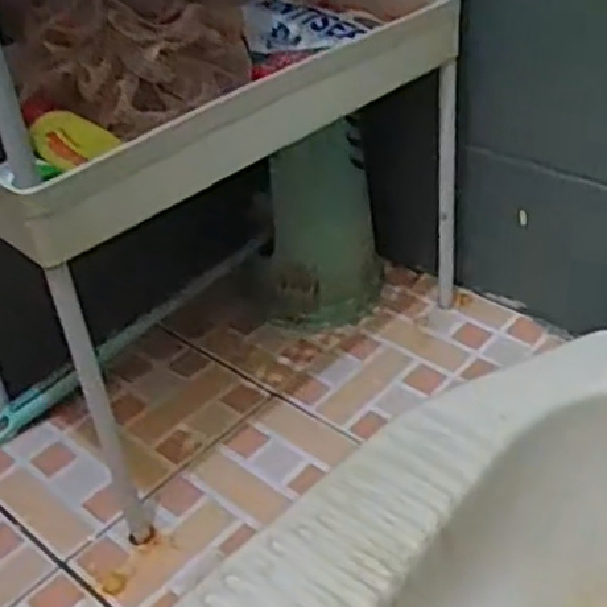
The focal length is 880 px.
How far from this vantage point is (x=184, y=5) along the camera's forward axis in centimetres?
55.2

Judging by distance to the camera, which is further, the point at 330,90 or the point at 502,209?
the point at 502,209

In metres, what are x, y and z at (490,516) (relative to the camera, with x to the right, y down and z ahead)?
(0.122, 0.139, 0.581)

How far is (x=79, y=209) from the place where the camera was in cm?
44.9

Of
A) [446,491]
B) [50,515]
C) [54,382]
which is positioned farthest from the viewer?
[54,382]

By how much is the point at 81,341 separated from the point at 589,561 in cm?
39.6

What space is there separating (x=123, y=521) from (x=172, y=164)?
0.844ft

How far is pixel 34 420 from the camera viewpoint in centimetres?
70.0

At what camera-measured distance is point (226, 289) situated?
2.551 ft

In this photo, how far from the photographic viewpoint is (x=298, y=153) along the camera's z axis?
685mm

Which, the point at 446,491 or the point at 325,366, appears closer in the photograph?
the point at 446,491

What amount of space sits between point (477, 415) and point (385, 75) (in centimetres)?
24.3

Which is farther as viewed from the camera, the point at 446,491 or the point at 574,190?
the point at 574,190

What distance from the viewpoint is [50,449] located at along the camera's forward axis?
68.0cm

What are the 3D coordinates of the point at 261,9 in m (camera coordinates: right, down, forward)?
(-0.032, -0.223, 0.658)

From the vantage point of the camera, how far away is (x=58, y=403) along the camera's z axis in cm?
69.7

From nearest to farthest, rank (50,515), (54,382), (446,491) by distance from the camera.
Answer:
(446,491), (50,515), (54,382)

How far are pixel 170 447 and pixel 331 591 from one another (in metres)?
0.21

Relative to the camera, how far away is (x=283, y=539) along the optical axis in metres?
0.53

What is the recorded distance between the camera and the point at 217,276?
0.76 meters

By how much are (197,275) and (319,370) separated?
0.426 feet

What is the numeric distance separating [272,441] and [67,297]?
243 millimetres

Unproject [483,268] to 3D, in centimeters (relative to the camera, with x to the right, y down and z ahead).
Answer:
(15.3, -3.0, 74.5)
